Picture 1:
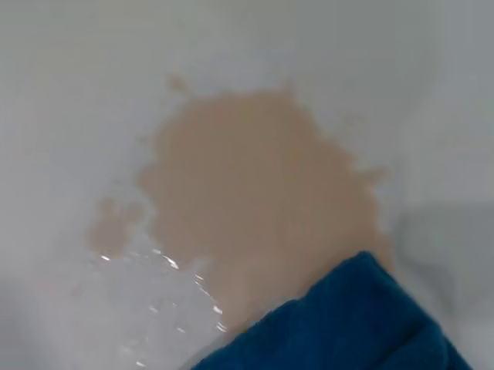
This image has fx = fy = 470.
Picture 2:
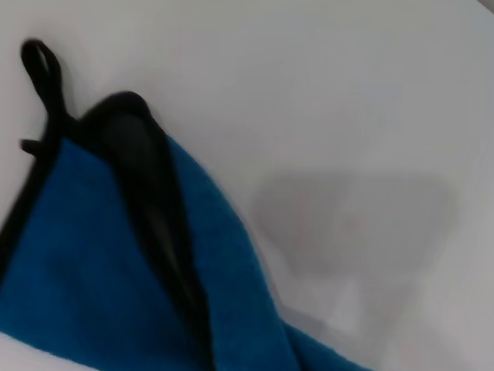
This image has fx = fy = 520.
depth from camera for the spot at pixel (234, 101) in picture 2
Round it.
Approximately 30cm.
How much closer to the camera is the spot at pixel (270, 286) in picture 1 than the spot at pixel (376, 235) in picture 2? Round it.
12cm.
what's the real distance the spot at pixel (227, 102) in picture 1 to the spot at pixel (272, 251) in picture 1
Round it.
Approximately 7cm.
